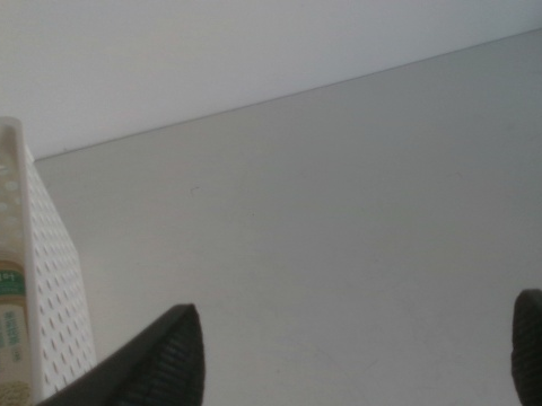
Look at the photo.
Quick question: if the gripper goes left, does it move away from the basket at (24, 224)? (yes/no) no
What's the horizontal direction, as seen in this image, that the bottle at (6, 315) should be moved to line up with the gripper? right
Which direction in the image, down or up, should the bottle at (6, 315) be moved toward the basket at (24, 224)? up
